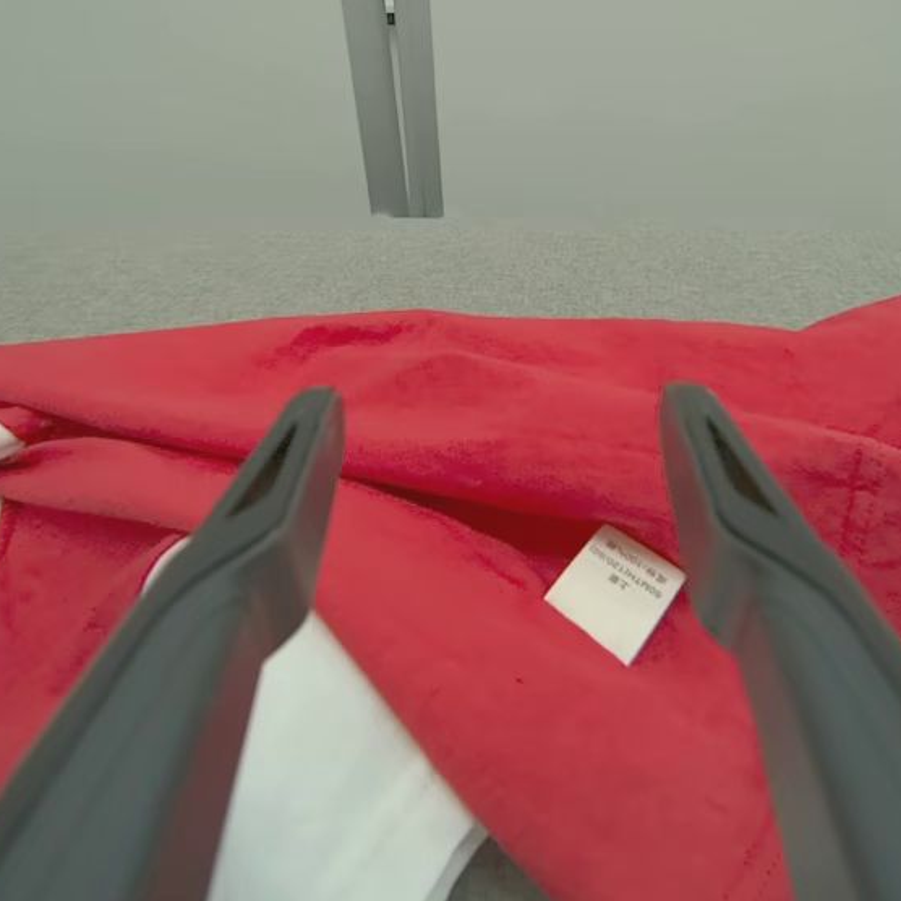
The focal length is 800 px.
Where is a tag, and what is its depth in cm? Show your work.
Location: (614, 595)
Edges: (585, 633), (649, 547)
Span in the image = sqrt((649 - 585)^2 + (633 - 547)^2) = 107 px
Actual span: about 2.8 cm
Distance = focal length * actual span / span in the image = 800 * 2.8 / 107 = 20.9 cm
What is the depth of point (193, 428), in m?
0.251
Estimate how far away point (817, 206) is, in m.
0.747
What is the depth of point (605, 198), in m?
0.768
